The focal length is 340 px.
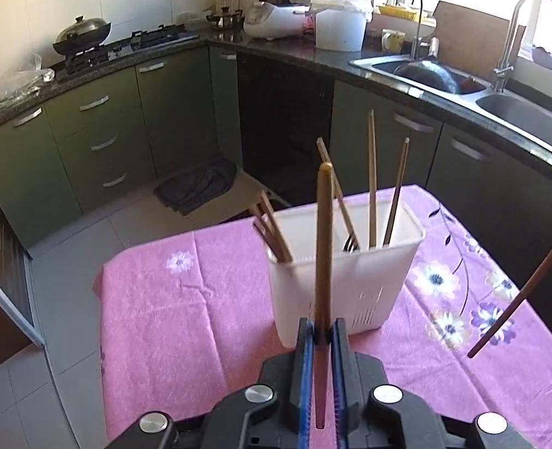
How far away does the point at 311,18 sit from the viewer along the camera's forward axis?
1186mm

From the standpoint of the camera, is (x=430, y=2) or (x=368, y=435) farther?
(x=430, y=2)

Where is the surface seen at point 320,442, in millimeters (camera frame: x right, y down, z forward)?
(39, 221, 288)

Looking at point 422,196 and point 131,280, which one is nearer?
point 131,280

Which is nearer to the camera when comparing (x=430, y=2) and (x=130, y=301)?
(x=130, y=301)

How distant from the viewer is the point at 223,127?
5.875 ft

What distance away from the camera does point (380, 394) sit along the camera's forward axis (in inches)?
2.83

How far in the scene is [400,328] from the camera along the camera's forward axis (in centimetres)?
38.4

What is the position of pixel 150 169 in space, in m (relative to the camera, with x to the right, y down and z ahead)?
(-0.696, -0.304, 1.752)

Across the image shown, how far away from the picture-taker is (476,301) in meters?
0.40

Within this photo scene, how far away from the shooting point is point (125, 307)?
424 millimetres

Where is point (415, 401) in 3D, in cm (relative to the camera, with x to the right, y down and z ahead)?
(3.3, 4.3, 6.8)

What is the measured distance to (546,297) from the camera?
670 mm

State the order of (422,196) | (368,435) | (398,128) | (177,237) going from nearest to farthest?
(368,435) → (177,237) → (422,196) → (398,128)

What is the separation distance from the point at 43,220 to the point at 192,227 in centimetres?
82.8

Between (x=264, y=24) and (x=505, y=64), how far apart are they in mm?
974

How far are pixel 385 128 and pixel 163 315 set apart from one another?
0.81m

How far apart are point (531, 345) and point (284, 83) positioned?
1174 millimetres

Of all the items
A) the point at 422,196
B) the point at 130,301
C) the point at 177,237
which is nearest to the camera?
the point at 130,301

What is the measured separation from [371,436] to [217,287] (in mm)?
399

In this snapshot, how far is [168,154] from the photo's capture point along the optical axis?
176.7 cm

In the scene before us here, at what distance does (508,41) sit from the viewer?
795mm

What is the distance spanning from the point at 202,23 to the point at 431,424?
2.17 metres
